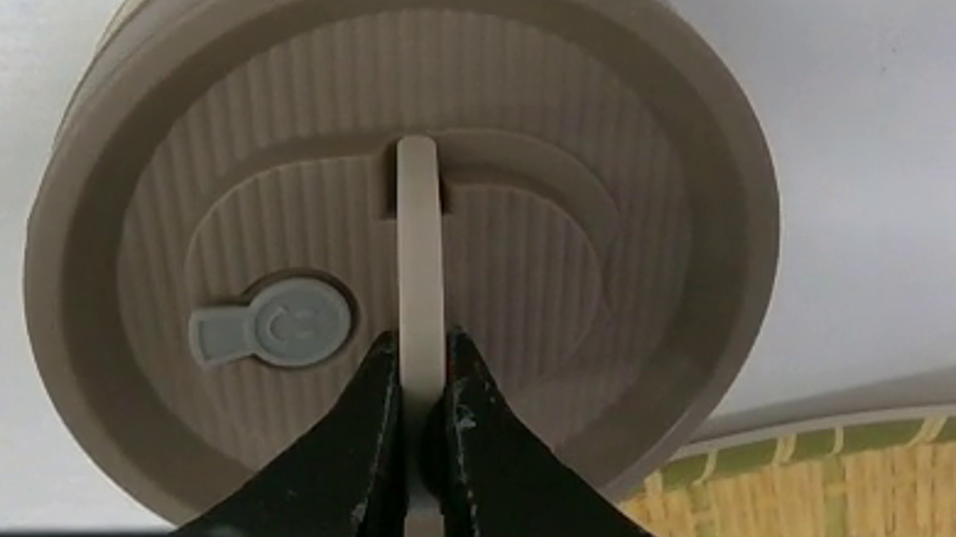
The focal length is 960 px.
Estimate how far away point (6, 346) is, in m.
0.234
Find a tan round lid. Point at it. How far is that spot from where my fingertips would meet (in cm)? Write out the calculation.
Where the fingertips would meet: pixel (422, 357), depth ≈ 14.9 cm
Tan round lid: pixel (361, 11), depth ≈ 12.8 cm
Forward = object depth − fingertip depth = 12.8 − 14.9 = -2.1 cm
Right of the fingertips ≈ -0.8 cm
Down from the fingertips ≈ -4.9 cm
Straight-line distance = √(forward² + right² + down²) = √((-2.1)² + (-0.8)² + (-4.9)²) = 5.4 cm
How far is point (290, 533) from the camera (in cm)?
7.6
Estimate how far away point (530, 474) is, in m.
0.092
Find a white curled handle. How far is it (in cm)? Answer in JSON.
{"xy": [422, 273], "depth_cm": 12.7}
